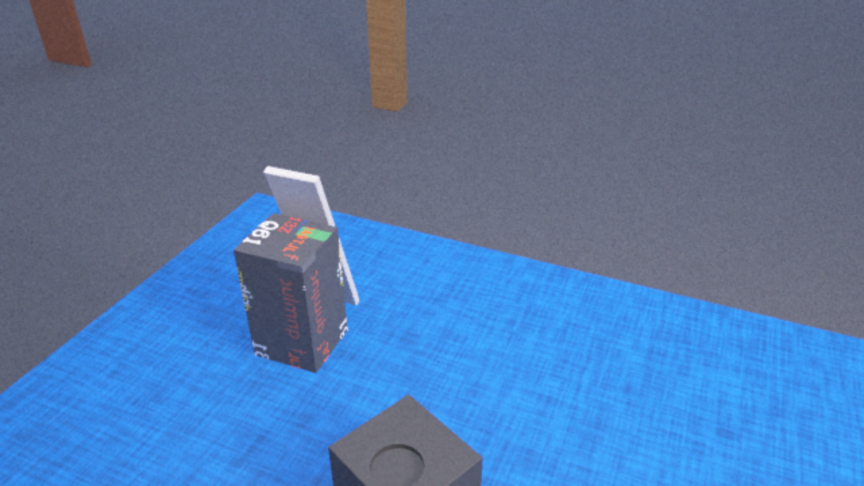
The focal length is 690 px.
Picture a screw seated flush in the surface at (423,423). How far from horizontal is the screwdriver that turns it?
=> ~90°
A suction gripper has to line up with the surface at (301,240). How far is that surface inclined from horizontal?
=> ~0°
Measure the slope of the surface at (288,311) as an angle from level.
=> ~90°
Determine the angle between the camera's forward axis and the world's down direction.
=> ~55°
